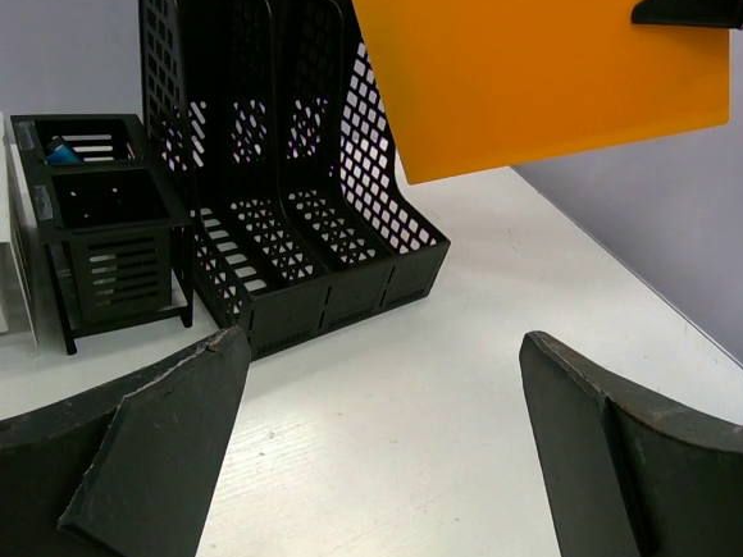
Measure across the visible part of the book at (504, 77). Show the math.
Real size ≈ 32.1 cm
Edges: (375, 77), (729, 77)
Apparent size = 729 - 375 = 354 px
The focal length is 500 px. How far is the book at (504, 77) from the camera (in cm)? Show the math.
Depth = focal length × real size / apparent size = 500 × 32.1 / 354 = 45.3 cm
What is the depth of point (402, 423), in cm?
48.7
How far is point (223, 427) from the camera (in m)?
0.13
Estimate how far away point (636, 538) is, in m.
0.08
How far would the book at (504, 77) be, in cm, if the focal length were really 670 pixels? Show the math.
Depth = focal length × real size / apparent size = 670 × 32.1 / 354 = 60.8 cm
